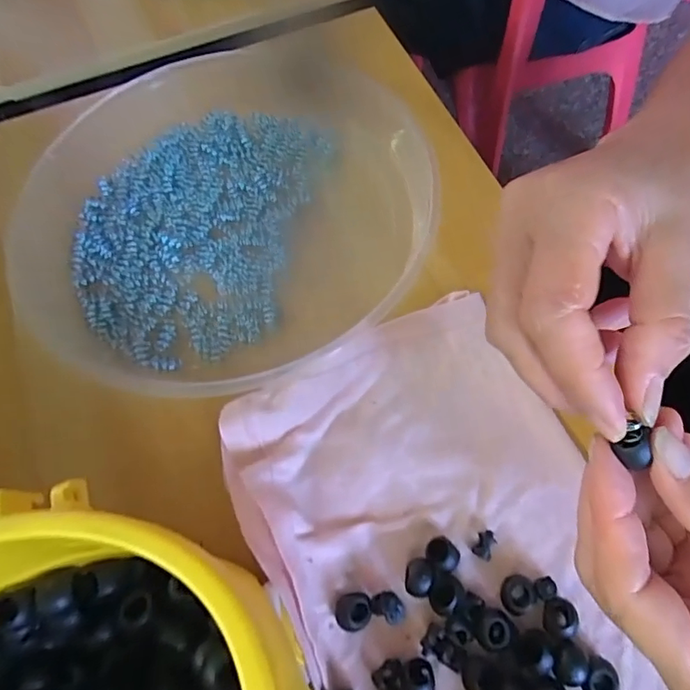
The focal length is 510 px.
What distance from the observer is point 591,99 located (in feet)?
3.305

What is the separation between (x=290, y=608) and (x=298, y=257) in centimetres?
18.2

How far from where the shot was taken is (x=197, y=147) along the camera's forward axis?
355mm

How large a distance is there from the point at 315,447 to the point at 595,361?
159mm

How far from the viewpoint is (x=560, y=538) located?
236mm

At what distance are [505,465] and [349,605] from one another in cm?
9.5

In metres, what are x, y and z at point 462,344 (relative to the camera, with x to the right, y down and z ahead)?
(0.066, -0.001, 0.275)

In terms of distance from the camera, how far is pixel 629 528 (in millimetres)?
150

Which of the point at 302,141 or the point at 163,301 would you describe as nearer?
the point at 163,301

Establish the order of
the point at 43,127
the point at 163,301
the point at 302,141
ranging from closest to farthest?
the point at 163,301, the point at 302,141, the point at 43,127

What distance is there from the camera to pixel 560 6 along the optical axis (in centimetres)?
55.2

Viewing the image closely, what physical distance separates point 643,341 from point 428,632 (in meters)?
0.157

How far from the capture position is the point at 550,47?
61.2cm

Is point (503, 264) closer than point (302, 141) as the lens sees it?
Yes

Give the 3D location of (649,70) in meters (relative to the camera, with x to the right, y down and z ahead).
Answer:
(0.702, -0.637, 1.034)

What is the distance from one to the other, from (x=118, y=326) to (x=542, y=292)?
246mm

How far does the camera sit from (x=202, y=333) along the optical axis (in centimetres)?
30.1

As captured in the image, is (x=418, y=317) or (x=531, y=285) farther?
(x=418, y=317)

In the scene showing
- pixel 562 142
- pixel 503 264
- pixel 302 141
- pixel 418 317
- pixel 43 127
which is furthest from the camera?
pixel 562 142

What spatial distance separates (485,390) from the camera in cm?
26.7

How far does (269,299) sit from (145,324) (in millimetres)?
69

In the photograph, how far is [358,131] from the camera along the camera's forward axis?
1.110 ft

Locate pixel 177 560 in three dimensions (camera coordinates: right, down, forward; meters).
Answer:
(-0.045, 0.060, 0.159)
